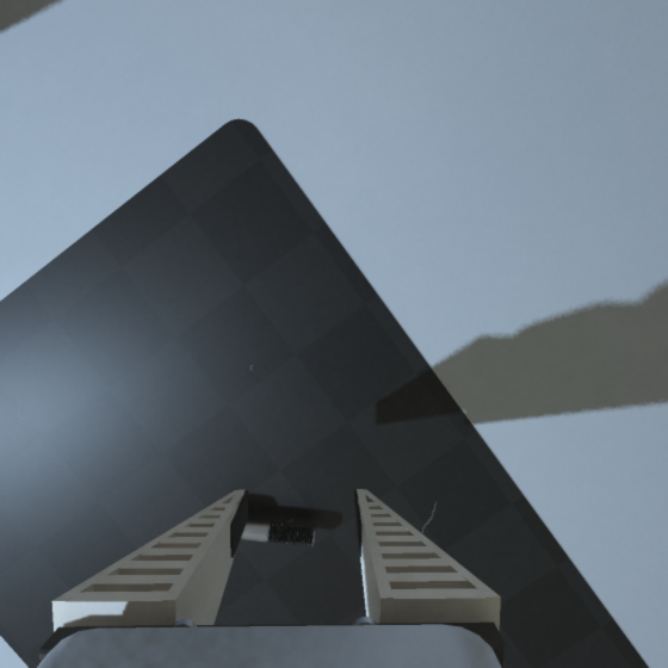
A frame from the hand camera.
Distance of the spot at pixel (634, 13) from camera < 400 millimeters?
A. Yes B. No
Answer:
A.
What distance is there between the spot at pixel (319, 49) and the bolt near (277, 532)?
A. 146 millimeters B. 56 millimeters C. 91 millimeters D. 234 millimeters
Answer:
D.
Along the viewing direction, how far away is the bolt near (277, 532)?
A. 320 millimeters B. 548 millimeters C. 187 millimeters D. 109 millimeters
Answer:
C.
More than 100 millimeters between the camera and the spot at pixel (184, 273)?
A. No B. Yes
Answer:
B.
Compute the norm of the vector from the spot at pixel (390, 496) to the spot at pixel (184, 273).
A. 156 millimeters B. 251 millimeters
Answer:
A.
